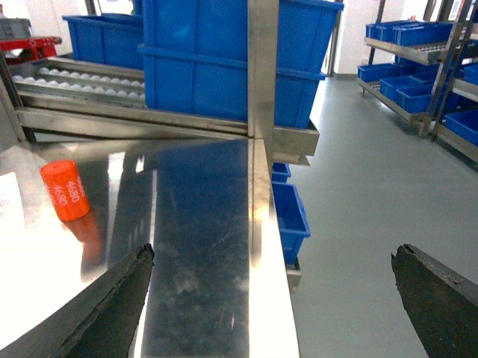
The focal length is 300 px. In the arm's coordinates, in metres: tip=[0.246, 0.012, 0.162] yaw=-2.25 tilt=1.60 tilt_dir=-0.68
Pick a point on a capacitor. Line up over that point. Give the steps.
Capacitor: pixel (64, 190)
Spot straight below the gripper: below the image
Gap right in the image ≈ -0.274 m
Gap up in the image ≈ 0.298 m
Image right, in the arm's axes = (cos(yaw), sin(yaw)) = (cos(-2.25), sin(-2.25)) = (-0.628, -0.778)
Image up, in the arm's axes = (-sin(yaw), cos(yaw)) = (0.778, -0.628)
Move = gap right × image right + gap up × image up = -0.274 × (-0.628, -0.778) + 0.298 × (0.778, -0.628) = (0.404, 0.026) m
Goal = tip + move = (0.246, 0.012) + (0.404, 0.026) = (0.650, 0.038) m
Distance to move = √(0.404² + 0.026²) = 0.405 m
Lined up to begin with (within 0.02 m)? 0.405 ≥ 0.02, so no
